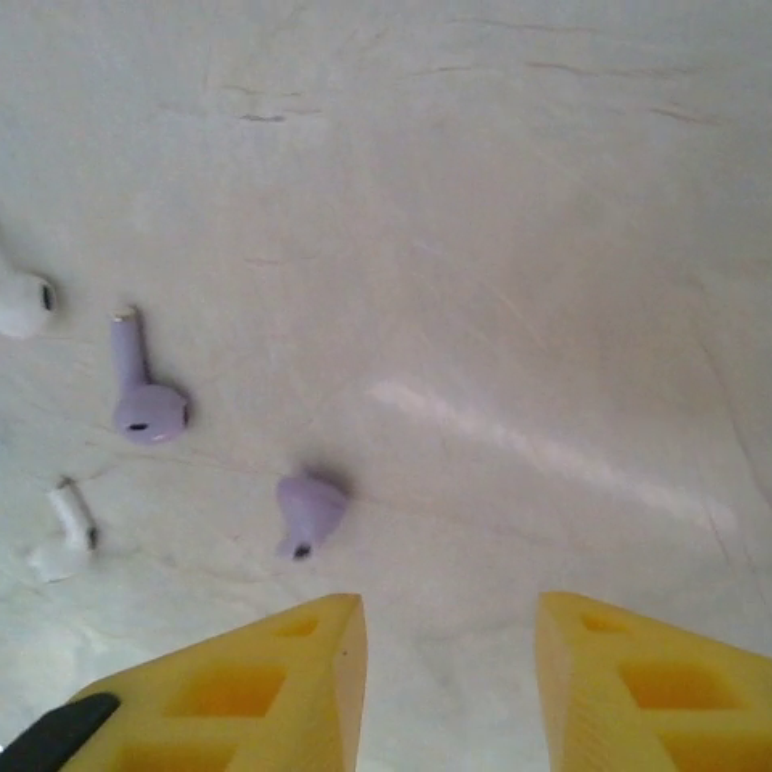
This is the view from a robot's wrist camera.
hand lateral shift for the white earbud at [15, 301]: 10.1 cm left
lens-to-pale purple earbud at [311, 502] distance: 14.0 cm
gripper approach offset of the white earbud at [15, 301]: 7.2 cm
the white earbud at [15, 301] vertical offset from gripper line, gripper frame: 2.6 cm up
the pale purple earbud at [311, 502] left/right of gripper: left
